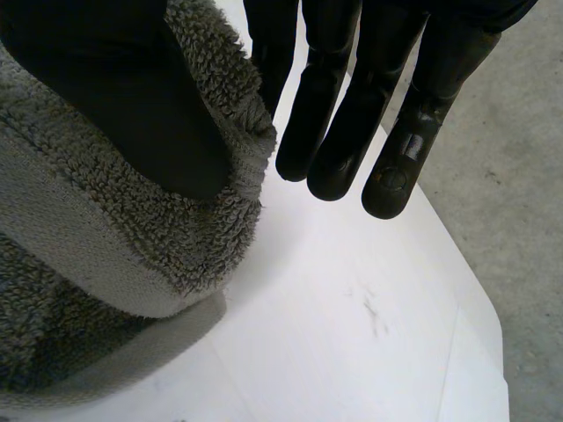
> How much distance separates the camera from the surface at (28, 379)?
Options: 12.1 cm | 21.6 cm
12.1 cm
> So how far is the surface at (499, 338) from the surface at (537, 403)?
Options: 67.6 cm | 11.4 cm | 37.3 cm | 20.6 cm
20.6 cm
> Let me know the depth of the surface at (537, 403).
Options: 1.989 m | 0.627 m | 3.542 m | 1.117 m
0.627 m
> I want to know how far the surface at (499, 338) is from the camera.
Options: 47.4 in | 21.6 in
21.6 in
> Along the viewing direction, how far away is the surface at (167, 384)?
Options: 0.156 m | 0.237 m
0.156 m
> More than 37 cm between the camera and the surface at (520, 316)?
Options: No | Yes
Yes
